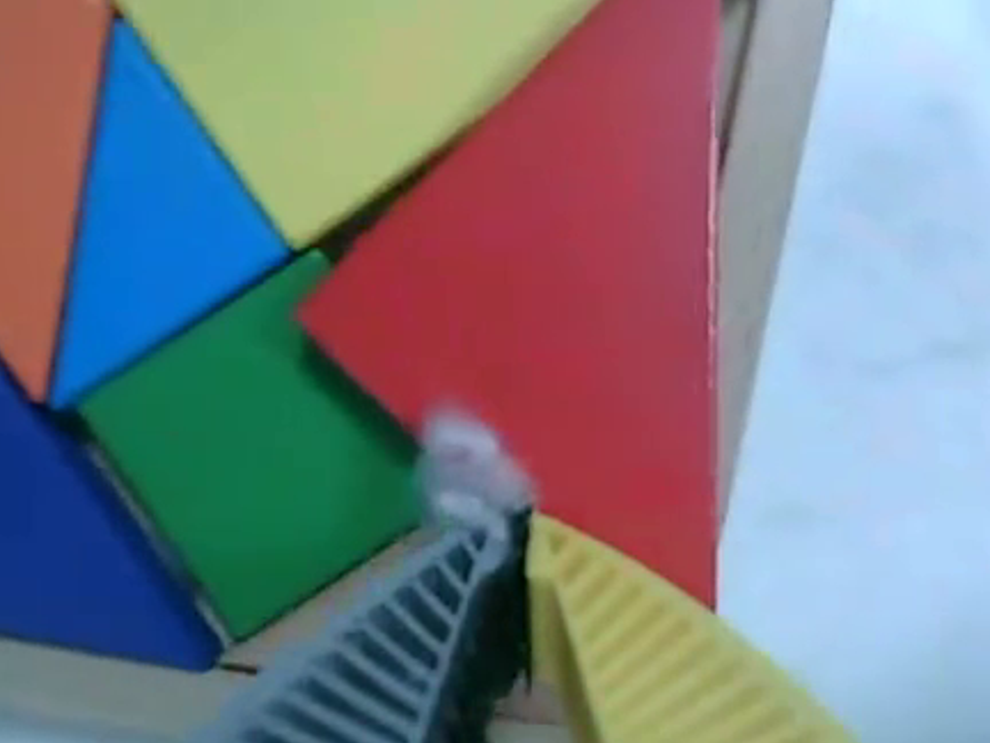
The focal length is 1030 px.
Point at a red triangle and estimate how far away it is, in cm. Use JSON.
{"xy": [567, 267], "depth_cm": 11.8}
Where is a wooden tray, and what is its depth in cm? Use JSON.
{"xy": [791, 108], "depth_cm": 12.8}
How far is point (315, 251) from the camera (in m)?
0.13
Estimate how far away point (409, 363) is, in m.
0.12
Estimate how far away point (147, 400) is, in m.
0.12
